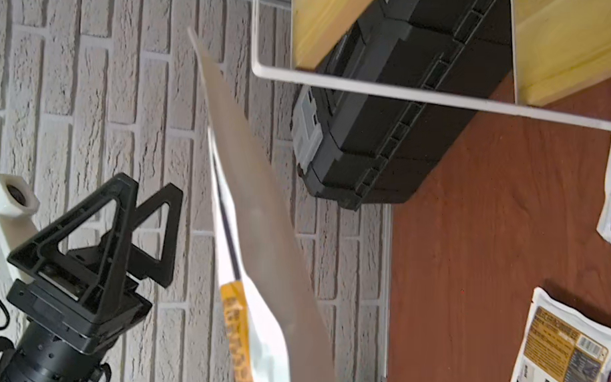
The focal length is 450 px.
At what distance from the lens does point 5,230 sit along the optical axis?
0.326m

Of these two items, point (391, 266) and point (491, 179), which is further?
point (391, 266)

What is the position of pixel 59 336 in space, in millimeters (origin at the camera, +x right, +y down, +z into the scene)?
(-160, 89, 281)

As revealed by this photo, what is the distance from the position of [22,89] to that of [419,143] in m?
0.599

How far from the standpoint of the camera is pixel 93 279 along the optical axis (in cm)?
29.1

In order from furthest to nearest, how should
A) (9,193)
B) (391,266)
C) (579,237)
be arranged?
(391,266) → (579,237) → (9,193)

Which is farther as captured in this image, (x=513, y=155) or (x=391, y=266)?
(x=391, y=266)

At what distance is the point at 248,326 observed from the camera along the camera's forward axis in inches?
4.23

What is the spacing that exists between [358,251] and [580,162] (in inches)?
17.84

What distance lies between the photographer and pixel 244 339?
11.0 centimetres

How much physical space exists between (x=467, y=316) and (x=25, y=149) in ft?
2.240

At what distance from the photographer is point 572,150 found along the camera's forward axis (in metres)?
0.464

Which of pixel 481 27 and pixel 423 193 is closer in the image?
pixel 481 27

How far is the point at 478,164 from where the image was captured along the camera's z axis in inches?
23.19

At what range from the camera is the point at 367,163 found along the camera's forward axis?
630 mm

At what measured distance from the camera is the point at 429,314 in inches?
25.99

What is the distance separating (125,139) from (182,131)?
9.4 cm

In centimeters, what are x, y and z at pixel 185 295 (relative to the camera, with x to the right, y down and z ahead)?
(-20.3, 16.7, 74.3)

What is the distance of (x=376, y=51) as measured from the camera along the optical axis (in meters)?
0.508

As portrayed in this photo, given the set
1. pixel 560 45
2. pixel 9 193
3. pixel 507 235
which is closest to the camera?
pixel 560 45

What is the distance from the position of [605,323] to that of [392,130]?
0.980 feet

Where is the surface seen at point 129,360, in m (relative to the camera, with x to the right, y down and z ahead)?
(-0.285, 0.257, 0.702)

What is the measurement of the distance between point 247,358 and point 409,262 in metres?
0.639
